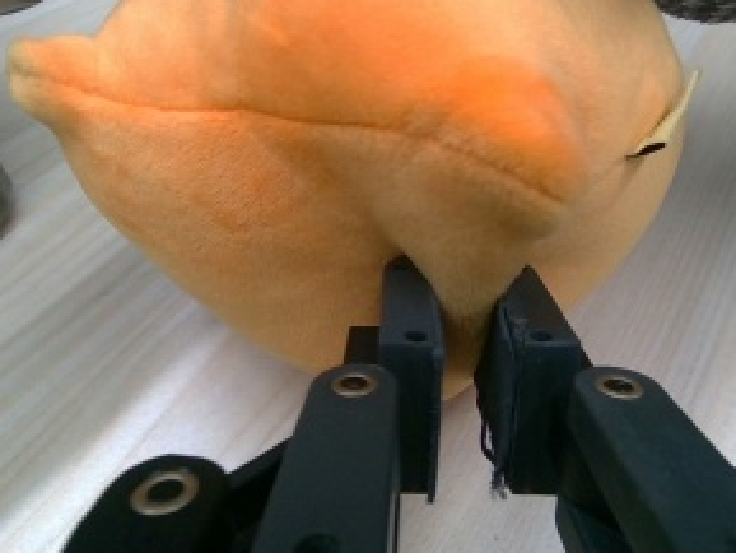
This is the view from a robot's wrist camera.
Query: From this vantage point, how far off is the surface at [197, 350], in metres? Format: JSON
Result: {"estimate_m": 0.165}
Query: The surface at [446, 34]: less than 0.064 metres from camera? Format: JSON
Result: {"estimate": false}
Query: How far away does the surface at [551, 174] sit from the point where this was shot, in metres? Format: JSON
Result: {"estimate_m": 0.088}
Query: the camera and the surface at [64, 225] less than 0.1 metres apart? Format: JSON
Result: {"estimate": false}
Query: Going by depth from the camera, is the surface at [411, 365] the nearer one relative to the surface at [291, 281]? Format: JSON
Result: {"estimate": true}
